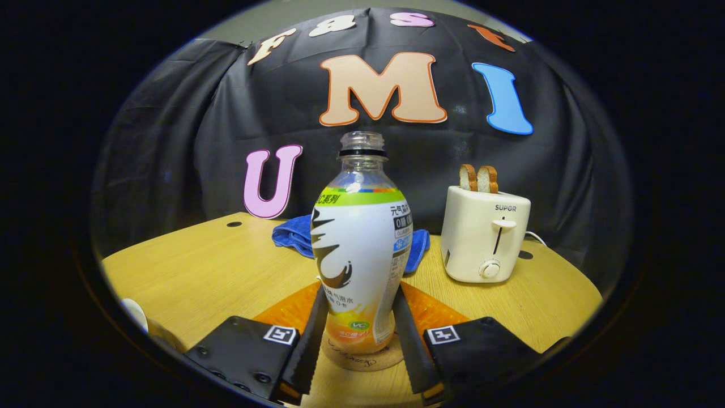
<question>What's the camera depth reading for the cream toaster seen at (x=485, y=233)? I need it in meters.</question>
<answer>By my estimate, the cream toaster seen at (x=485, y=233) is 0.200 meters from the camera.</answer>
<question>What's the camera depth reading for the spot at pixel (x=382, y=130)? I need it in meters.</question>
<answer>By my estimate, the spot at pixel (x=382, y=130) is 0.415 meters from the camera.</answer>
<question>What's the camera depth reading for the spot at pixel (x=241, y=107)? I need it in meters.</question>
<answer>By my estimate, the spot at pixel (x=241, y=107) is 0.535 meters from the camera.</answer>
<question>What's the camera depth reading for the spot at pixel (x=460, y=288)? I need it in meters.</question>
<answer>By my estimate, the spot at pixel (x=460, y=288) is 0.221 meters from the camera.</answer>
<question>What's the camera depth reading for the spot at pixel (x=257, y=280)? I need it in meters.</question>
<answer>By my estimate, the spot at pixel (x=257, y=280) is 0.222 meters from the camera.</answer>
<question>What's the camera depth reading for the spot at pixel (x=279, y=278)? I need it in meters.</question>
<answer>By my estimate, the spot at pixel (x=279, y=278) is 0.239 meters from the camera.</answer>
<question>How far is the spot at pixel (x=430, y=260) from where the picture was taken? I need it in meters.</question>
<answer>Measured from the camera, the spot at pixel (x=430, y=260) is 0.321 meters away.</answer>
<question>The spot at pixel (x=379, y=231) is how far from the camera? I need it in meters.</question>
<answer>The camera's distance to the spot at pixel (x=379, y=231) comes out to 0.081 meters.</answer>
